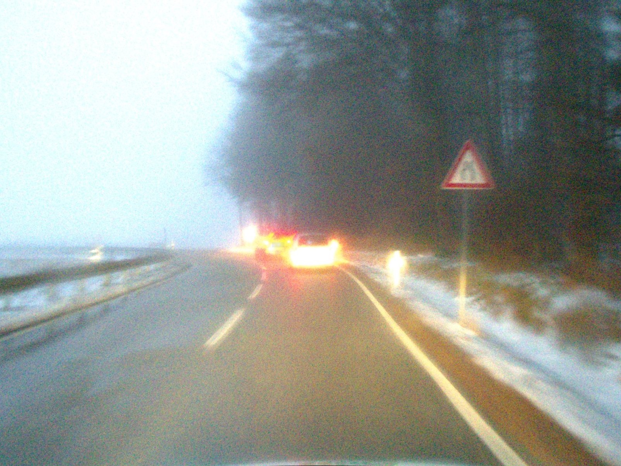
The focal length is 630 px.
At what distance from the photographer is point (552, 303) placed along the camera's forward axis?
12631 millimetres

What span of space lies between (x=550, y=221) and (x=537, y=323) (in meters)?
6.44

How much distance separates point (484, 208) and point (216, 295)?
33.4ft

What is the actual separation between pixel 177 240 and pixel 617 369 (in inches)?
1030

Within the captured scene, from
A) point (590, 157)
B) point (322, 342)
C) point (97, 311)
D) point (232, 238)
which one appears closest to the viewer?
point (322, 342)

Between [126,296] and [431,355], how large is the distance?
950 centimetres

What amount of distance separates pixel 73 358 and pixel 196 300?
6737 mm

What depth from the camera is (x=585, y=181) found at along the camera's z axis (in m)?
15.1

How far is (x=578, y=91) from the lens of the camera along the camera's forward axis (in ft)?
51.7

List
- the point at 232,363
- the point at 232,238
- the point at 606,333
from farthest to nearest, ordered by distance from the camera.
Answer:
the point at 232,238
the point at 606,333
the point at 232,363

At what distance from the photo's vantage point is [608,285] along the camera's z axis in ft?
39.7

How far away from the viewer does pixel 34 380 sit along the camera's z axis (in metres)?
6.49

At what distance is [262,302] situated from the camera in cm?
1361

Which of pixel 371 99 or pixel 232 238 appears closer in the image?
pixel 371 99

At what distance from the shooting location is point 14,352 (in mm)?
7870

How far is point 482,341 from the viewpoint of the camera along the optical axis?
8589 mm

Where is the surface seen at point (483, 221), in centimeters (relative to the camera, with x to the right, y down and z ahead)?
(589, -36, 2125)

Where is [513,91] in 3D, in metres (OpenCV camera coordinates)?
(5.17, -3.44, 15.88)

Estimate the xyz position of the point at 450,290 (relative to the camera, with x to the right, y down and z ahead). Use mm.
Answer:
(4109, 1607, 18423)

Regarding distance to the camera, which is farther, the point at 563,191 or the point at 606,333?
the point at 563,191

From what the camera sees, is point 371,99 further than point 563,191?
Yes

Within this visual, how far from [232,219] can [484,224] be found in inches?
1373

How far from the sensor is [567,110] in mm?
16362
